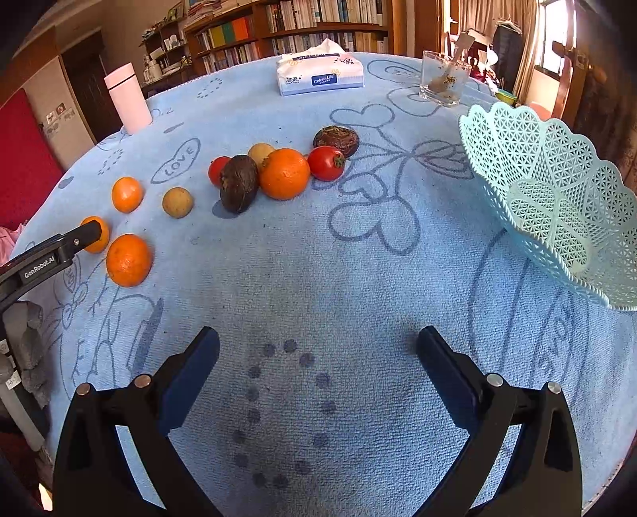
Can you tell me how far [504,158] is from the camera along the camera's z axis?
0.16 meters

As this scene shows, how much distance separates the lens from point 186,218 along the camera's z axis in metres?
0.18

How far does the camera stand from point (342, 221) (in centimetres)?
15.9

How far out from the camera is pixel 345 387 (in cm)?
10.3

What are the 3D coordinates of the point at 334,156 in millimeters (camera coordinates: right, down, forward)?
(13, -75, 165)

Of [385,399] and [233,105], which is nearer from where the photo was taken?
[385,399]

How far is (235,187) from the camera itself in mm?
159

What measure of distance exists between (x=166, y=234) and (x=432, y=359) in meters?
0.20

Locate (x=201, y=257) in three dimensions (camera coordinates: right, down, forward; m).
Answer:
(-0.079, -0.002, 0.156)

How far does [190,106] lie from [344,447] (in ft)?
1.69

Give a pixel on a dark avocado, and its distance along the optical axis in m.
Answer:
[238,182], 0.157 m

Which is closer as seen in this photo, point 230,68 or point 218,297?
point 218,297

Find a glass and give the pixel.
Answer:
(444, 78)

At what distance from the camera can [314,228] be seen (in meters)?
0.16

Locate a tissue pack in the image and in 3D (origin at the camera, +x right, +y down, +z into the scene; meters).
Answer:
(321, 76), at (0.008, -0.262, 0.276)

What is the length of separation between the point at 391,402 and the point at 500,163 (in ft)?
0.70

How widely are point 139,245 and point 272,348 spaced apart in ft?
0.40

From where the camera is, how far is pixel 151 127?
13.07 inches

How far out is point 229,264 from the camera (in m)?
0.15

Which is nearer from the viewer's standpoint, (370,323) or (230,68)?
(370,323)

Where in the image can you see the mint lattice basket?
(557, 199)
